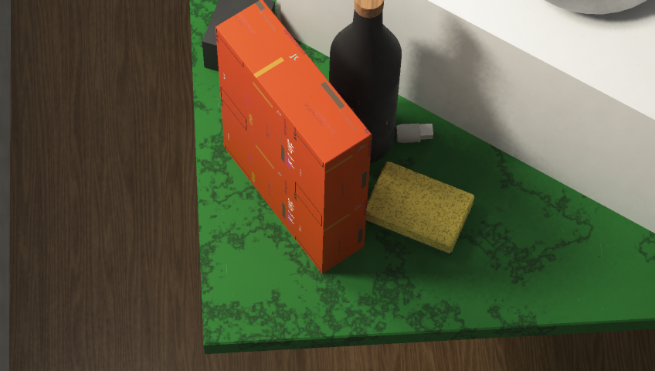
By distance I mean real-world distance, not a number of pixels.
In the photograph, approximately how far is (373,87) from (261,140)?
0.131 metres

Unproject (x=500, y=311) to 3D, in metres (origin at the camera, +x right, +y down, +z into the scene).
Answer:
(0.189, 0.138, 2.178)

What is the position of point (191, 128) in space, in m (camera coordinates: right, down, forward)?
(-0.213, -0.089, 3.110)

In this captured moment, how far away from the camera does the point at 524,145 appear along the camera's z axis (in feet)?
7.302

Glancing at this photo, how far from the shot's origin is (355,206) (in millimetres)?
2096

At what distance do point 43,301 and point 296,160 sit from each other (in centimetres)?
104.4

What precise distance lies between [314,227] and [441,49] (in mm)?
238

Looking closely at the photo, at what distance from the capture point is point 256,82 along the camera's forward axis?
78.73 inches

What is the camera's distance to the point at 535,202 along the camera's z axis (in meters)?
2.237

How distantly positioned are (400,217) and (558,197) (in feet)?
0.611

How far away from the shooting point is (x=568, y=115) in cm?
211.5

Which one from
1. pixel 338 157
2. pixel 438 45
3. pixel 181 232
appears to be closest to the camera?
pixel 338 157

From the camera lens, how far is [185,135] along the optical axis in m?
3.104

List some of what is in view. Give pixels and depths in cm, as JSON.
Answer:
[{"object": "sponge", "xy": [419, 208], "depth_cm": 220.0}, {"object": "box", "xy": [293, 135], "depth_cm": 199.0}]

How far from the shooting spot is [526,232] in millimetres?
2220

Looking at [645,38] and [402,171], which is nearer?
[645,38]

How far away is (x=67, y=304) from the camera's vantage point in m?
2.978

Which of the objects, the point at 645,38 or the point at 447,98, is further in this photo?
the point at 447,98
